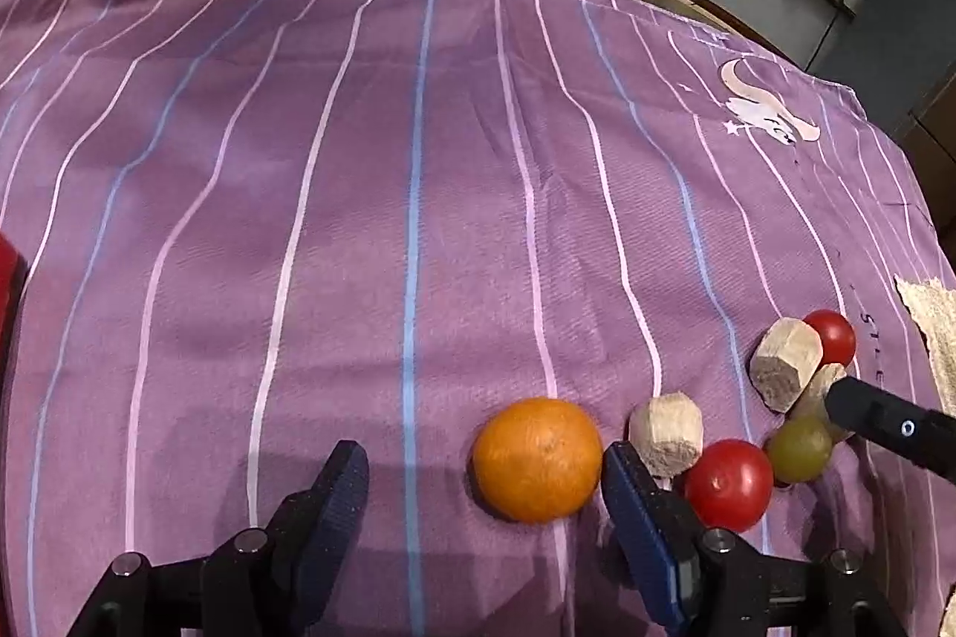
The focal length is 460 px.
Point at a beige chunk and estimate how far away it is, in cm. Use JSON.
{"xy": [667, 436], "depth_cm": 12.5}
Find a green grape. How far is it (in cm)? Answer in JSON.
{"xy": [798, 446], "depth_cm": 13.5}
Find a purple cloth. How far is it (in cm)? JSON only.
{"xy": [339, 164], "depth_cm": 16.6}
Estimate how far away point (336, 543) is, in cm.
8.7
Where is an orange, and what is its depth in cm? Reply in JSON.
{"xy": [537, 460], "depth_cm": 10.8}
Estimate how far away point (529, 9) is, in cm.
26.6
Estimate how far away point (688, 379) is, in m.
0.156
